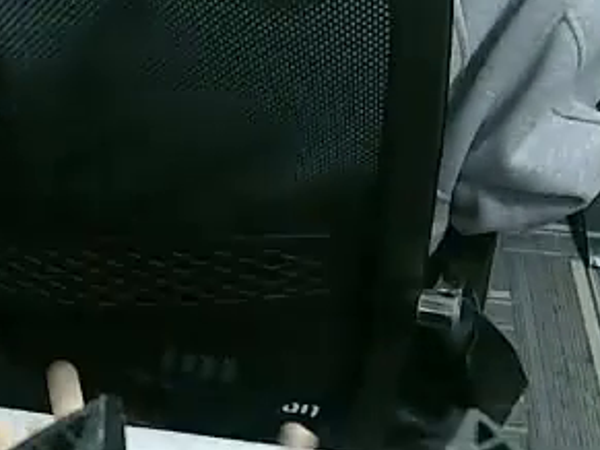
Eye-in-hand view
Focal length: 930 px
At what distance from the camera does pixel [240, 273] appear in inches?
28.6 in.
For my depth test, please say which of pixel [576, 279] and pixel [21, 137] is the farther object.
Pixel [576, 279].
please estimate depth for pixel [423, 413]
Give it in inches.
31.8 in.
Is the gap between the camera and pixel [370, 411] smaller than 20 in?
No.
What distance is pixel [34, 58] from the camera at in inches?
23.6 in.
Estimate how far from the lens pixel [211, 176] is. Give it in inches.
26.0 in.
